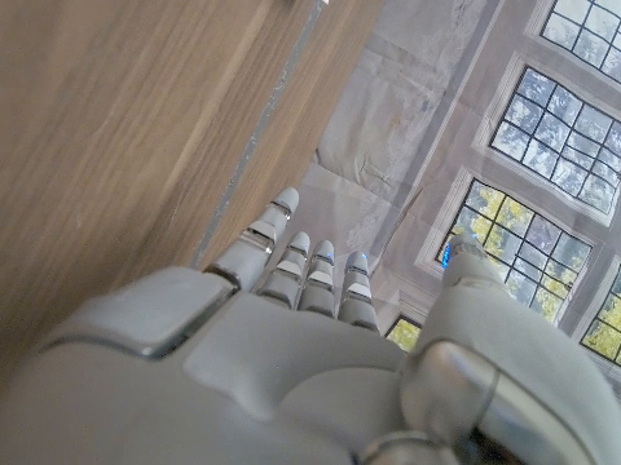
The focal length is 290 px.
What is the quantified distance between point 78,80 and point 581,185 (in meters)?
0.724

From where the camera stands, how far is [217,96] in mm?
210

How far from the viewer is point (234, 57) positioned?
208mm

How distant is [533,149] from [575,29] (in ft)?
0.794

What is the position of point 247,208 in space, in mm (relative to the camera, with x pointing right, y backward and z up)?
(-72, -356, 26)

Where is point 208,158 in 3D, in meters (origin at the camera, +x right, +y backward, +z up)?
(-0.075, -0.233, 0.052)

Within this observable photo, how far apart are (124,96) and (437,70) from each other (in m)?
0.568

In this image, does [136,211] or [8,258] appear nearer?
[8,258]

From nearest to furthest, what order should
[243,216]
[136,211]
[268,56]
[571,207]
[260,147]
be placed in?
1. [136,211]
2. [268,56]
3. [260,147]
4. [243,216]
5. [571,207]

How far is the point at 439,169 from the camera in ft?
1.723

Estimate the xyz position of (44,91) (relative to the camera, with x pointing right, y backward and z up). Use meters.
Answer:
(-0.094, -0.118, 0.046)

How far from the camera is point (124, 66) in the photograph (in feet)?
0.461

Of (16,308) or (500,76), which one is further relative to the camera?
(500,76)

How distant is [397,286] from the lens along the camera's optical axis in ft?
1.693

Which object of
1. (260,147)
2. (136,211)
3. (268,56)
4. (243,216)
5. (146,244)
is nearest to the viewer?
(136,211)

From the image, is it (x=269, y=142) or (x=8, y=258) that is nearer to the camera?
(x=8, y=258)

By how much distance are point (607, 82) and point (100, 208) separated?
81.9 cm

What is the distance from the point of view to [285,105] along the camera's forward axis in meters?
0.324

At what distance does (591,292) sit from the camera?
491 mm

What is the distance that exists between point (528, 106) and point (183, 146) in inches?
24.39

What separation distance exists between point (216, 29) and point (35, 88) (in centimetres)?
10.1

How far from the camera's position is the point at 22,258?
13.7cm

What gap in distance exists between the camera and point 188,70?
17.5 centimetres
